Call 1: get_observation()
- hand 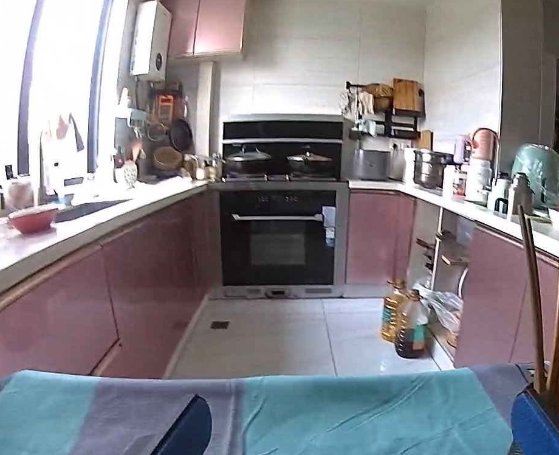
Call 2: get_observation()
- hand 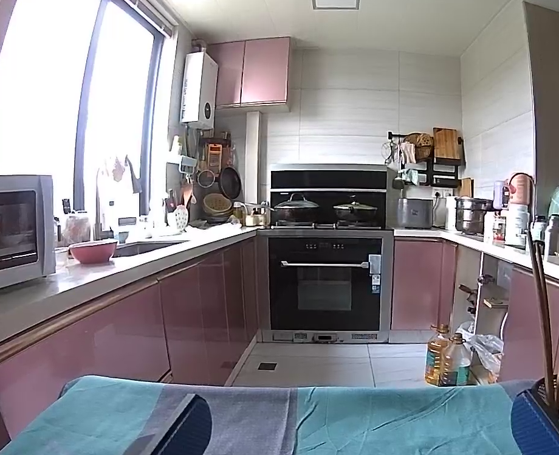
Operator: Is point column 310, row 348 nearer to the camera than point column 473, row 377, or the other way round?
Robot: point column 473, row 377
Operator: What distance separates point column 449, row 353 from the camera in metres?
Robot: 1.59
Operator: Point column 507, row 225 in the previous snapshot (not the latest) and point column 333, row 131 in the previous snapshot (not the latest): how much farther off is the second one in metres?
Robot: 1.60
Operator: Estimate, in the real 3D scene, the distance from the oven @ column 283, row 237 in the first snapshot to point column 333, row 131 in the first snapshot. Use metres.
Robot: 0.86
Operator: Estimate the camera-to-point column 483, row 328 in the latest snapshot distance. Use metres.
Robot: 1.54
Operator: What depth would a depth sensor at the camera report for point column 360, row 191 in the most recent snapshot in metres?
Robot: 2.62
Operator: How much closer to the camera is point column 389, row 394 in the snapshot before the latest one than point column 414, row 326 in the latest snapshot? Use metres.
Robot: 1.96
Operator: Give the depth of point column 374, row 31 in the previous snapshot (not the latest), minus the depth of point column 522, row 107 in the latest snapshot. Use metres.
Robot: 0.92
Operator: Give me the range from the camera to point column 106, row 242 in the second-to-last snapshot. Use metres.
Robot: 1.00
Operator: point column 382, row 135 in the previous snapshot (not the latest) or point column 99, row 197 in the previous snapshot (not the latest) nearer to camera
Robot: point column 99, row 197 in the previous snapshot (not the latest)
